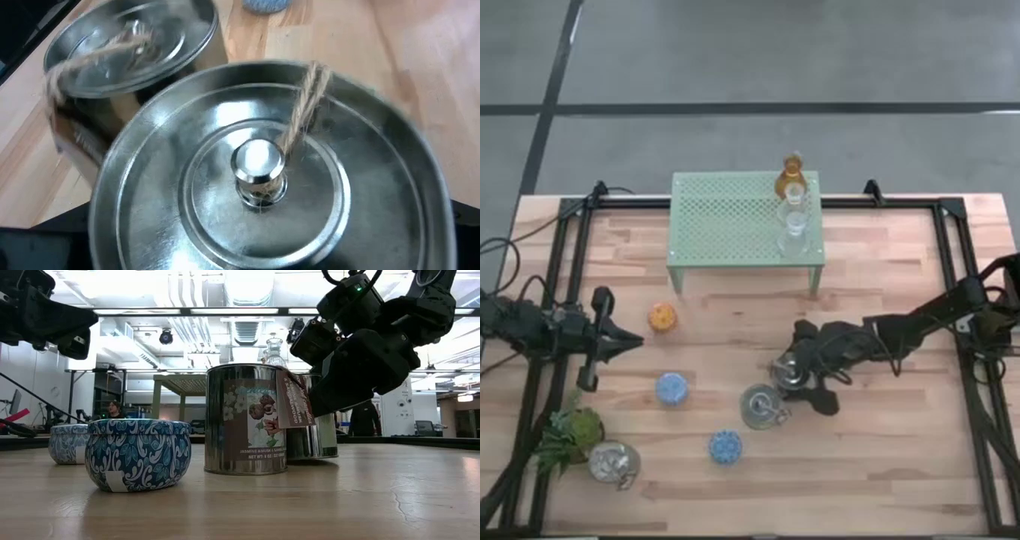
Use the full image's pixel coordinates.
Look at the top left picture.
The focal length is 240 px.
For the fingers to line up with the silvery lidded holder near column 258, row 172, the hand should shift 0.4 centimeters left.
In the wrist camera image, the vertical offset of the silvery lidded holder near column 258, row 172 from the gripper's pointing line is 1.8 centimeters up.
